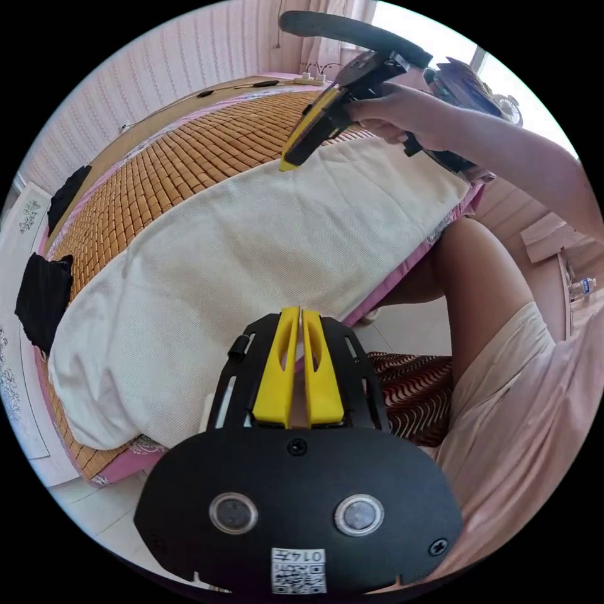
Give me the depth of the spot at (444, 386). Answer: Close to 272 millimetres.
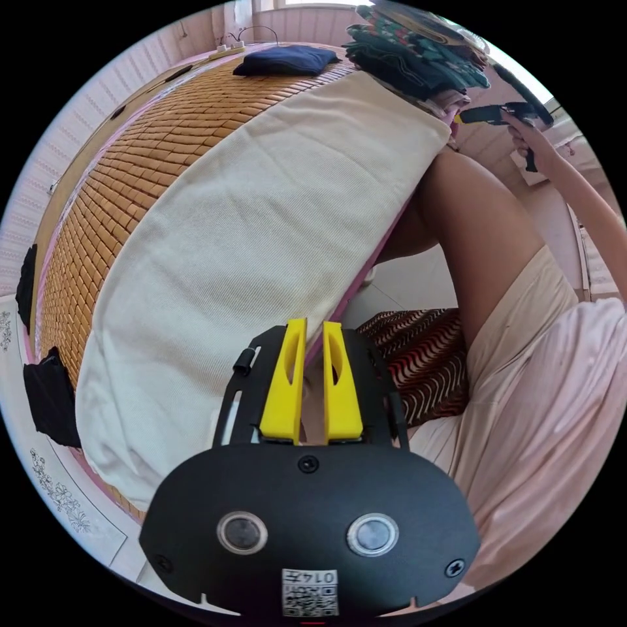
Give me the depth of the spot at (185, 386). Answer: Close to 185 millimetres.
